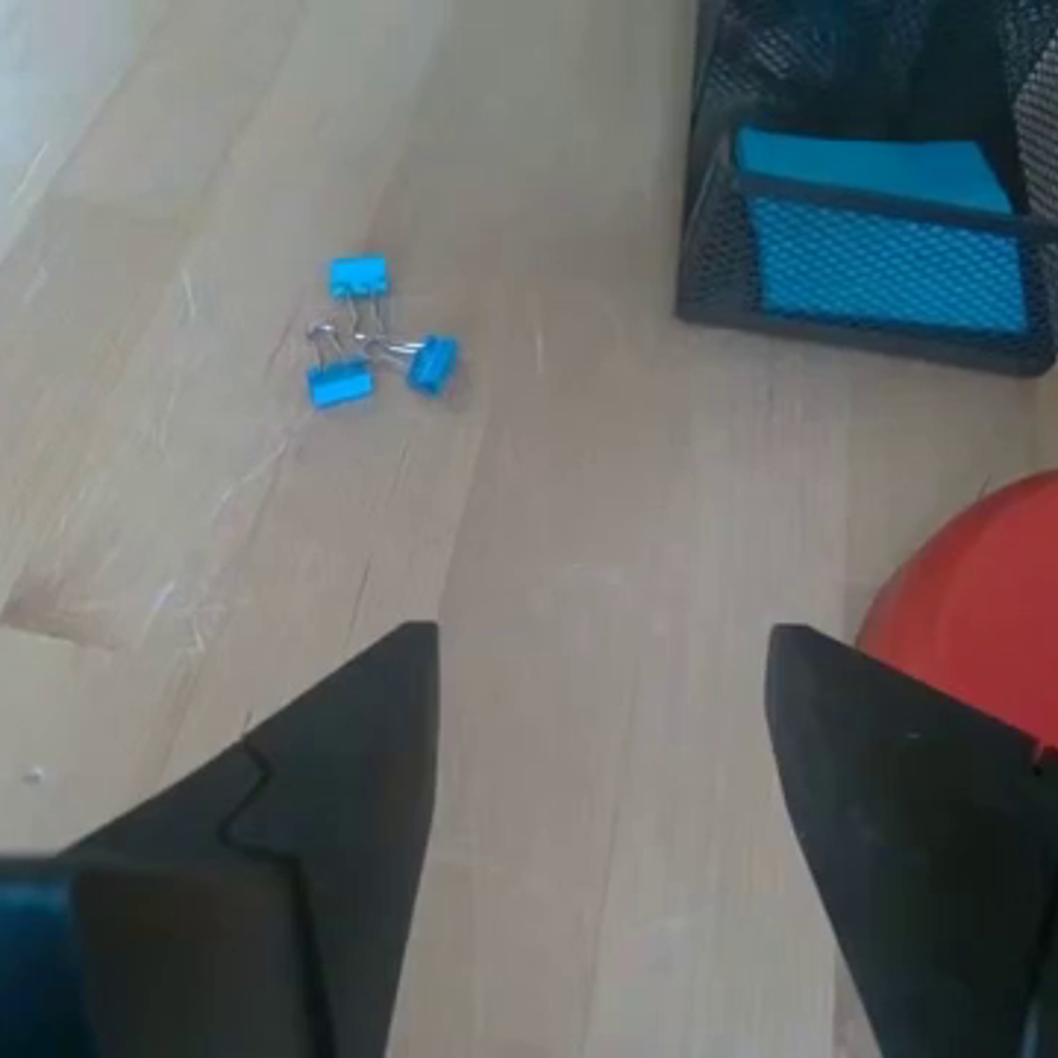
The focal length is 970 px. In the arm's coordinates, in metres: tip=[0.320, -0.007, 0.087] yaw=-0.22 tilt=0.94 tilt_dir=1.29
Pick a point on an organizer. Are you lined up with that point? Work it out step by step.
Organizer: at (924, 218)
Going straight down, the gripper lands at: (505, 892)
Error right in the image ≈ 0.095 m
Error up in the image ≈ 0.143 m
Image right, in the arm's axes = (cos(yaw), sin(yaw)) = (cos(-0.22), sin(-0.22)) = (0.976, -0.218)
Image up, in the arm's axes = (-sin(yaw), cos(yaw)) = (0.218, 0.976)
Move = error right · image right + error up · image up = 0.095 · (0.976, -0.218) + 0.143 · (0.218, 0.976) = (0.124, 0.119) m
New position = tip + move = (0.320, -0.007) + (0.124, 0.119) = (0.444, 0.112) m
Length of the move = √(0.124² + 0.119²) = 0.172 m
Lined up (within 0.02 m)? 0.172 ≥ 0.02, so no
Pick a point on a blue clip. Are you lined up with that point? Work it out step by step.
Blue clip: at (362, 280)
Going straight down, the gripper lands at: (505, 892)
Error right in the image ≈ -0.040 m
Error up in the image ≈ 0.156 m
Image right, in the arm's axes = (cos(yaw), sin(yaw)) = (cos(-0.22), sin(-0.22)) = (0.976, -0.218)
Image up, in the arm's axes = (-sin(yaw), cos(yaw)) = (0.218, 0.976)
Move = error right · image right + error up · image up = -0.040 · (0.976, -0.218) + 0.156 · (0.218, 0.976) = (-0.005, 0.161) m
New position = tip + move = (0.320, -0.007) + (-0.005, 0.161) = (0.315, 0.154) m
Length of the move = √((-0.005)² + 0.161²) = 0.161 m
Lined up (within 0.02 m)? 0.161 ≥ 0.02, so no
